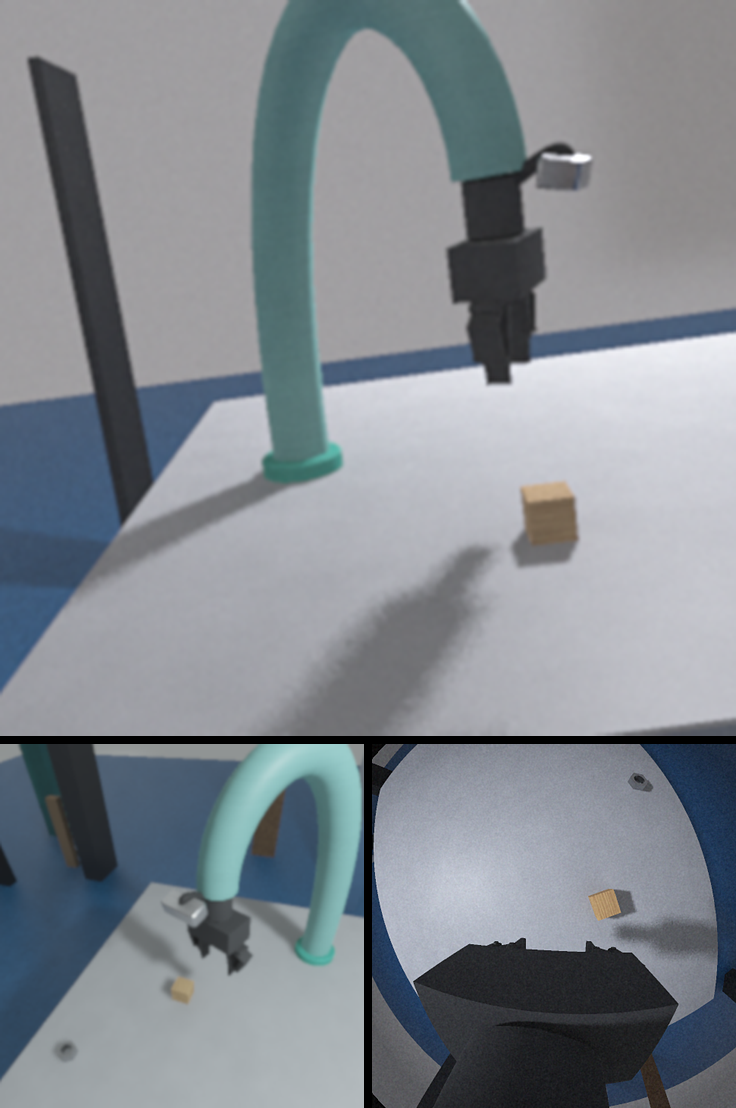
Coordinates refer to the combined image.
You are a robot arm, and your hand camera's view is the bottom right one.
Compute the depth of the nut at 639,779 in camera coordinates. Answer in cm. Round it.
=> 18cm
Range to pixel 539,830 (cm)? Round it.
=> 24cm
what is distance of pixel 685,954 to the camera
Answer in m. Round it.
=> 0.25m
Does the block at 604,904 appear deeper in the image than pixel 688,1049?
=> no
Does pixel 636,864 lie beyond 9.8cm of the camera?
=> yes
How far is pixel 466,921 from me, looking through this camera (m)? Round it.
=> 0.30m
